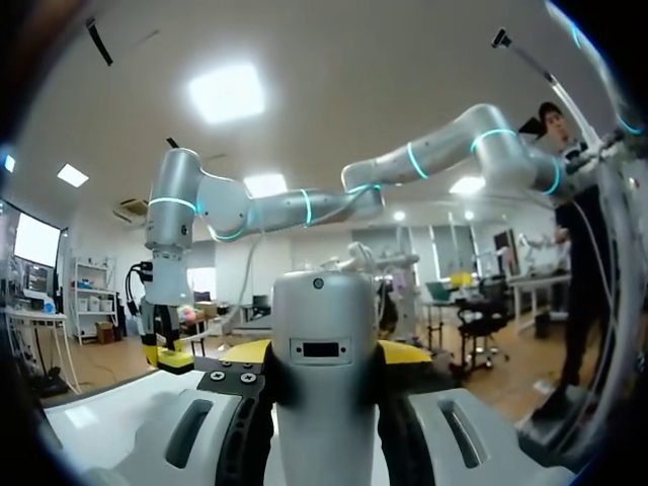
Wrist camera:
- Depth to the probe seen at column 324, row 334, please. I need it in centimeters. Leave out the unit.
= 8.0
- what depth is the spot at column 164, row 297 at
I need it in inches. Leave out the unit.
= 10.4
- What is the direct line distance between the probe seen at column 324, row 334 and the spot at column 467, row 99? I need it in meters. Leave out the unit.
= 2.643
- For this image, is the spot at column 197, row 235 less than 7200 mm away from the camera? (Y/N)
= Y
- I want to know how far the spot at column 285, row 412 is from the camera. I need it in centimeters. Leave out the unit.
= 7.5
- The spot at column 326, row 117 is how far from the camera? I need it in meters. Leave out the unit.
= 1.964
